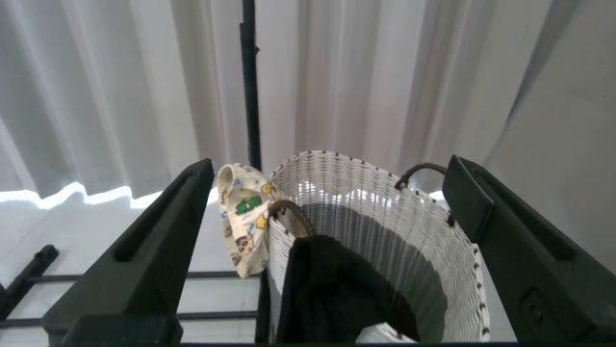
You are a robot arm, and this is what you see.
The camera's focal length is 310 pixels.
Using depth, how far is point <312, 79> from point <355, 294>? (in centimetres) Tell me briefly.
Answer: Around 76.4 cm, point to point.
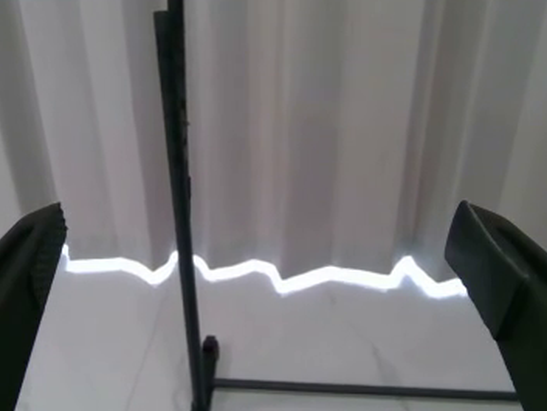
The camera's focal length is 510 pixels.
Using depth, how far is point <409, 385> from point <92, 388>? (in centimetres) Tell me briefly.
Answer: Around 65.4 cm, point to point.
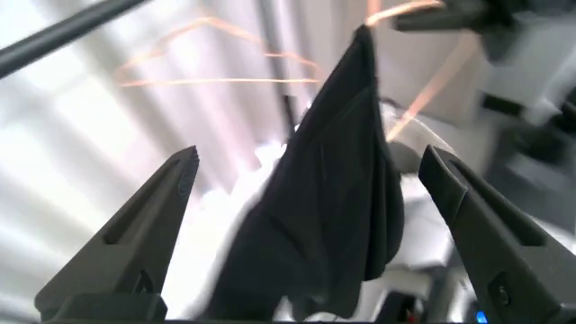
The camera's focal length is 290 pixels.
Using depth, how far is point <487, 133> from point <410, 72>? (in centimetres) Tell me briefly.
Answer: Around 49.2 cm, point to point.
